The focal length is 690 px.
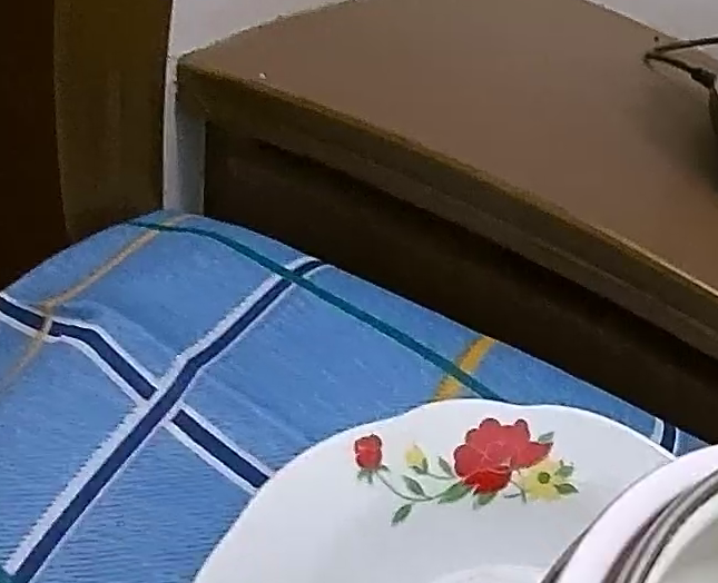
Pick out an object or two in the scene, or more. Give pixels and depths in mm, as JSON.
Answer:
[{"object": "flower plates", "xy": [392, 563], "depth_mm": 168}]

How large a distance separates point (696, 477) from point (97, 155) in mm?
302

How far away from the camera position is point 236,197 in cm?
36.8

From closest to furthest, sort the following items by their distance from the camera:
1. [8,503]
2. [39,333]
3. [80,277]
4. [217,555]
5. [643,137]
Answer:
1. [217,555]
2. [8,503]
3. [39,333]
4. [80,277]
5. [643,137]

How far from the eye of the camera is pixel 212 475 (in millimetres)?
204

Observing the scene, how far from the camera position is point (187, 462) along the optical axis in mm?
207

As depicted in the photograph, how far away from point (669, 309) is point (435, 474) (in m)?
0.136

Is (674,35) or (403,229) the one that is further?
(674,35)

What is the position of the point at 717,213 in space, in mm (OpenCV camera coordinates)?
(166, -45, 295)

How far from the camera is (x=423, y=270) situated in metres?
0.316

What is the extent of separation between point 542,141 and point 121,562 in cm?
25.0

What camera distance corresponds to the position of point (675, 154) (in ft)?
1.113

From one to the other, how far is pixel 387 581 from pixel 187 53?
28.3 cm

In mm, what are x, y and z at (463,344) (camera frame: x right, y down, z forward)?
(40, 20, 260)

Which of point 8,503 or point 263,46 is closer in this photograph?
point 8,503

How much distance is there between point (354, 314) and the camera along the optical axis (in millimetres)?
263

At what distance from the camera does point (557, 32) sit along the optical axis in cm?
46.8

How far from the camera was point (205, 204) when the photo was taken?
386 mm
